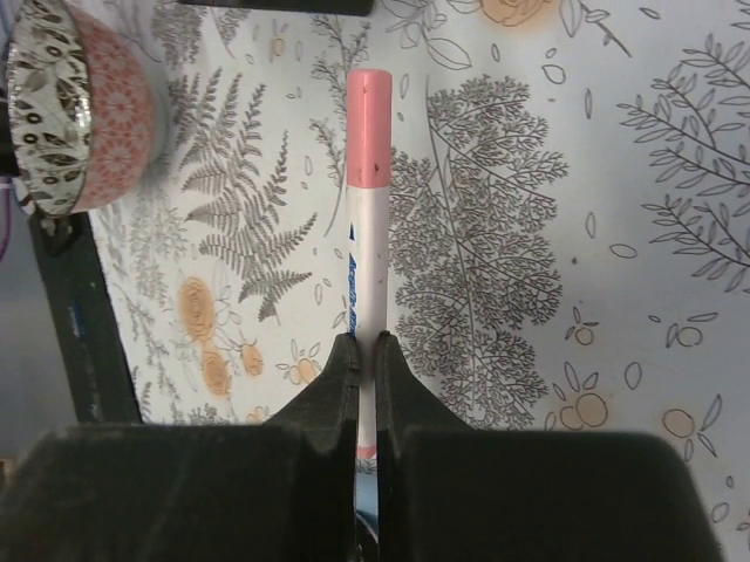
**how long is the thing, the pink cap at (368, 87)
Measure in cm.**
Around 3.0cm

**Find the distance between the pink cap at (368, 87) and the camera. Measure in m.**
Around 0.118m

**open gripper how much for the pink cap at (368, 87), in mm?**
Around 12mm

